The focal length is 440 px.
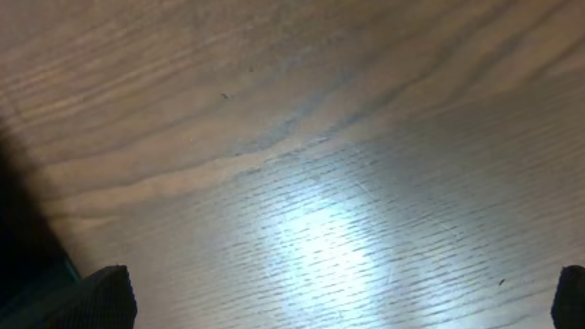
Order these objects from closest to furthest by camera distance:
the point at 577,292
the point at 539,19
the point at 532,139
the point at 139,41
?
the point at 577,292 < the point at 539,19 < the point at 532,139 < the point at 139,41

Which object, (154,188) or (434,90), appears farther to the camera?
(154,188)

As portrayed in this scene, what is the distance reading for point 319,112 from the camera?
271mm

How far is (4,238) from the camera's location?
35.3 cm

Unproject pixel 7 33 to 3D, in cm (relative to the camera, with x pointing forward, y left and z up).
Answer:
(29.1, 17.7, 8.3)

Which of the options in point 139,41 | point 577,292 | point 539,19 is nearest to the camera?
point 577,292

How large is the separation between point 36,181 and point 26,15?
114 millimetres

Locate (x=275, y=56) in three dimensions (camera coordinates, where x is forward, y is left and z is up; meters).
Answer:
(0.264, 0.010, 0.065)

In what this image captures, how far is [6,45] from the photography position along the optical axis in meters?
0.294

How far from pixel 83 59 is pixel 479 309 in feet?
1.020

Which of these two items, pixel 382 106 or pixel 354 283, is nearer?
pixel 382 106

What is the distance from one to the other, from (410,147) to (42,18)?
240mm

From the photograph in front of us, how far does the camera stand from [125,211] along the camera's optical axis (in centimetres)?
32.5

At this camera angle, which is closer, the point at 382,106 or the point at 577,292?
the point at 577,292

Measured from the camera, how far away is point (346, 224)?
0.974 feet

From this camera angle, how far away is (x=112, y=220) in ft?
1.082

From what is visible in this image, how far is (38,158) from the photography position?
0.321 metres

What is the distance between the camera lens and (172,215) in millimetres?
319

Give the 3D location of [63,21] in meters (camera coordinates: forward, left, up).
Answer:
(0.281, 0.139, 0.088)

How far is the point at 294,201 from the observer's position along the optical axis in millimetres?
297

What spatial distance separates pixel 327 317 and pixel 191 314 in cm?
10.3

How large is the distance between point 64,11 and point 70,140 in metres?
0.085
